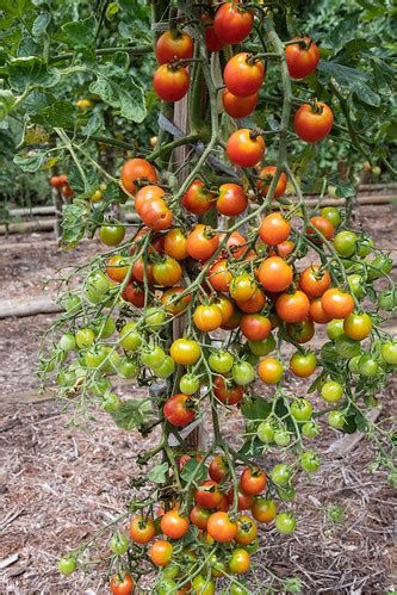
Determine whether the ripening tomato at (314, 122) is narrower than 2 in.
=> Yes.
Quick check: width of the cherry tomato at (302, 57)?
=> Approximately 1.2 in.
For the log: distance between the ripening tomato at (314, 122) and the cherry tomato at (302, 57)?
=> ~1.9 in
